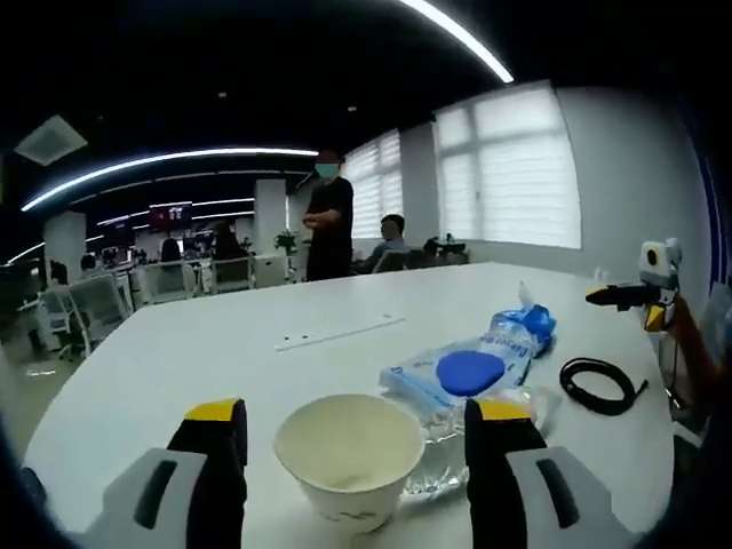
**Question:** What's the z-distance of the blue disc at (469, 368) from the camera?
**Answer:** about 27.7 centimetres

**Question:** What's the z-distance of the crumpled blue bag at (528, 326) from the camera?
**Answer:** about 32.6 centimetres

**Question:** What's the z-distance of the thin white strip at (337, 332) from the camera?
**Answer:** about 46.7 centimetres

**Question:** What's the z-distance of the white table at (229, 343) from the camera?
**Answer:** about 40.6 centimetres

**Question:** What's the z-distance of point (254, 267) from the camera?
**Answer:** about 294.0 centimetres

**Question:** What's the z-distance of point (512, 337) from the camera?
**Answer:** about 32.7 centimetres

